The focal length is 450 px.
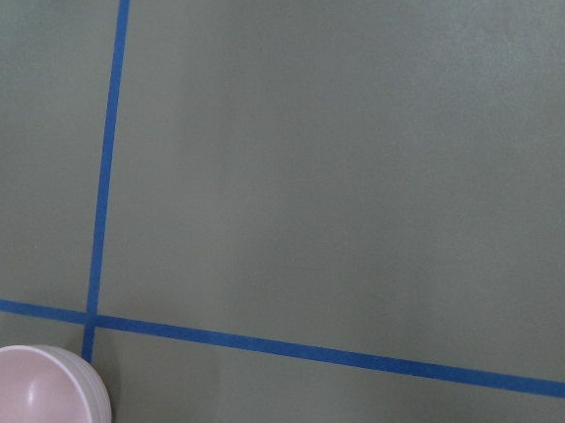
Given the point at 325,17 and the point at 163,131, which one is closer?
the point at 325,17

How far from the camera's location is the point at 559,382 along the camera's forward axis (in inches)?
11.70

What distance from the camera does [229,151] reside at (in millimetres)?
357

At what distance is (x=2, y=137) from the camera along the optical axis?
1.330 ft

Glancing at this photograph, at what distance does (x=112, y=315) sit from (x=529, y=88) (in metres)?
0.36

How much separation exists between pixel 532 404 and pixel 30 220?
412 mm

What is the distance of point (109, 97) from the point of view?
38.4 centimetres

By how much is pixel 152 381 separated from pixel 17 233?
176 mm

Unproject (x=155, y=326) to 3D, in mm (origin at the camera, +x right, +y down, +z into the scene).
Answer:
(-101, 91, 362)

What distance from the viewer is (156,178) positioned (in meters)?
0.37

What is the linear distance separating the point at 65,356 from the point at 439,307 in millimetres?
273

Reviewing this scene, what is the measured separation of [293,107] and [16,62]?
263mm

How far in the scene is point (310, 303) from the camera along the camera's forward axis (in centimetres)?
33.6

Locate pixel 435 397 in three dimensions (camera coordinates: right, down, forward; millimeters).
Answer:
(105, 128, 313)

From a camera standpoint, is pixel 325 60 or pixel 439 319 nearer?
pixel 439 319

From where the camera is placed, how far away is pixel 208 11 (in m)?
0.37

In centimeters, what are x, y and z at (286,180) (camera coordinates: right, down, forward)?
(0.3, -2.4, 34.6)

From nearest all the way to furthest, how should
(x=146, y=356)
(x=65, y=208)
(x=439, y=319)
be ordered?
(x=439, y=319), (x=146, y=356), (x=65, y=208)

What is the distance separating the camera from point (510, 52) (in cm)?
31.7

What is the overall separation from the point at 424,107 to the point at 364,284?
135mm

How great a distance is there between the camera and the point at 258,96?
0.35 metres

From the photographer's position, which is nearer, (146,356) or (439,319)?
(439,319)

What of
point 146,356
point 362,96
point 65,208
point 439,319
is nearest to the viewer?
point 439,319
